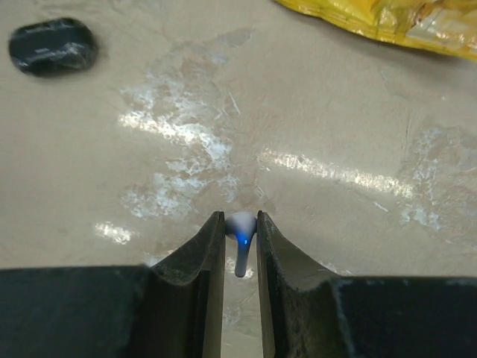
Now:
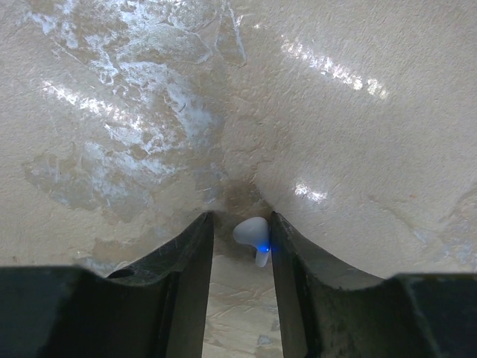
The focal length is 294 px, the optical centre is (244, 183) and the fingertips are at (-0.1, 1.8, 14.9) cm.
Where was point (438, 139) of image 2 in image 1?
[365, 137]
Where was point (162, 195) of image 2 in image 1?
[200, 201]
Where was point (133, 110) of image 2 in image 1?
[181, 150]
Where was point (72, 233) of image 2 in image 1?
[142, 238]
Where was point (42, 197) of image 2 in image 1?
[126, 213]
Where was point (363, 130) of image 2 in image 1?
[315, 140]
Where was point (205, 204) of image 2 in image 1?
[227, 204]
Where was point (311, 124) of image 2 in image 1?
[284, 141]
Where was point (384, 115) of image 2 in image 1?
[325, 129]
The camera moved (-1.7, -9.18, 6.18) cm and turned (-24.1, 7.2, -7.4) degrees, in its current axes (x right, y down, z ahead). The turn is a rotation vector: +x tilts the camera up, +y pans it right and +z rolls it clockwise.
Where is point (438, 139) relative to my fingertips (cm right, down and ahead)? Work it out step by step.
Match in image 1: (365, 137)
Lens distortion: small
Corrected for the turn = (365, 137) rotated by (24.1, -7.2, 7.4) degrees = (353, 15)
Shift in y = 15 - 139 = -124 px
Pixels from centre = 15 - 183 = -168 px
Depth = (focal length * move down - pixels from centre * move ahead) / shift = (294 * (-9.18) - (-168) * 6.18) / (-124) = (-2698.92 - (-1038.24)) / (-124) = -1660.68 / (-124) = 13.4 cm
Right of the camera ≈ 9.0 cm
Down from the camera ≈ -2.0 cm
Offset = (right, down, depth) - fingertips = (9.0, -2.0, 13.4) - (-0.1, 1.8, 14.9) = (9.1, -3.8, -1.5) cm
Would the fingertips close on that exact spot? no
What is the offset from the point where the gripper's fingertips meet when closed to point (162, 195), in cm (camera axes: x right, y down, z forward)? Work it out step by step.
Match in image 1: (200, 201)
Lens distortion: small
Corrected for the turn = (200, 201) rotated by (24.1, -7.2, 7.4) degrees = (163, 62)
Shift in y = 62 - 195 = -133 px
Pixels from centre = 62 - 183 = -121 px
Depth = (focal length * move down - pixels from centre * move ahead) / shift = (294 * (-9.18) - (-121) * 6.18) / (-133) = (-2698.92 - (-747.78)) / (-133) = -1951.14 / (-133) = 14.7 cm
Right of the camera = (x - centre x) * depth / focal length = (162 - 244) * 14.7 / 294 = -4.1 cm
Down from the camera = (y - centre y) * depth / focal length = (195 - 183) * 14.7 / 294 = 0.6 cm
Offset = (right, down, depth) - fingertips = (-4.1, 0.6, 14.7) - (-0.1, 1.8, 14.9) = (-4.0, -1.2, -0.2) cm
Would the fingertips close on that exact spot? maybe
